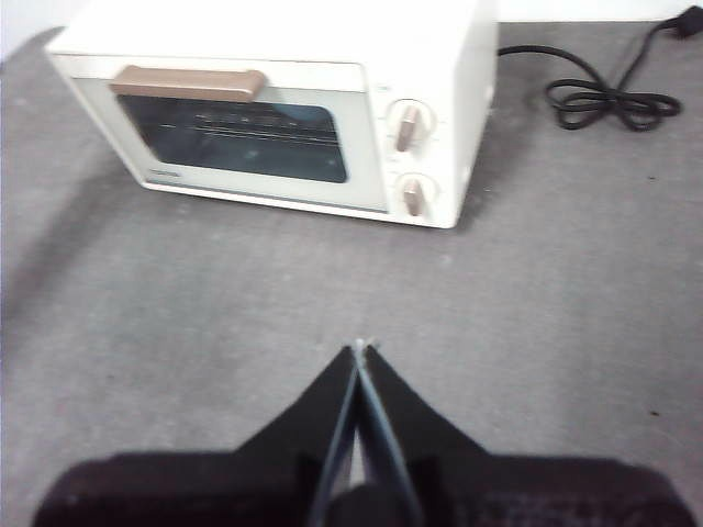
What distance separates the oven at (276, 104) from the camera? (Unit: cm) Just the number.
41.2
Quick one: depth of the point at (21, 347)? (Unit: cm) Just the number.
50.4
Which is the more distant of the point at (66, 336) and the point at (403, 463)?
point at (66, 336)
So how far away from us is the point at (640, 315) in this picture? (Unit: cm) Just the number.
41.8
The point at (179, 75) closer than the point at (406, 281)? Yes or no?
yes
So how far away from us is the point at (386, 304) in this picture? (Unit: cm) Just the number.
46.4
